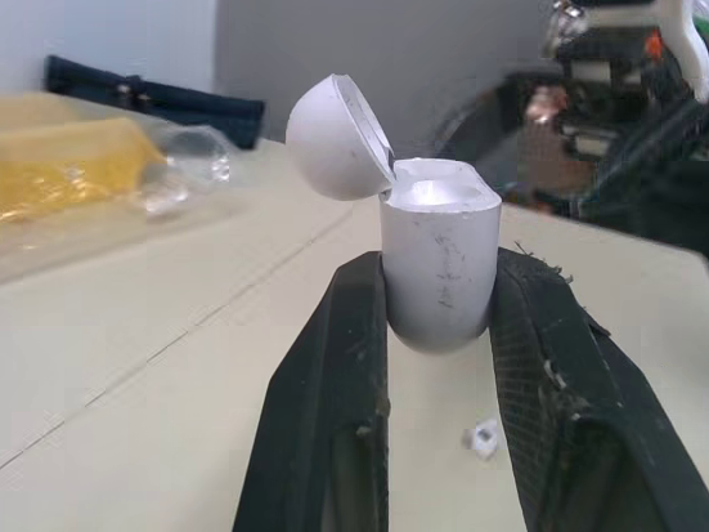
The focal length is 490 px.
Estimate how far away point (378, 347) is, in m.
0.067
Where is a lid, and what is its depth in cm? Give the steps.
Pixel: (337, 144)
Opposite edges: (310, 90), (364, 197)
Size in the image = √((364 − 310)² + (197 − 90)²) = 120 px
Physical size ≈ 2.0 cm
Depth = focal length × physical size ÷ size in the image = 490 × 2.0 ÷ 120 = 8.2 cm
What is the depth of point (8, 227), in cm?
36.0
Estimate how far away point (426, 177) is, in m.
0.082
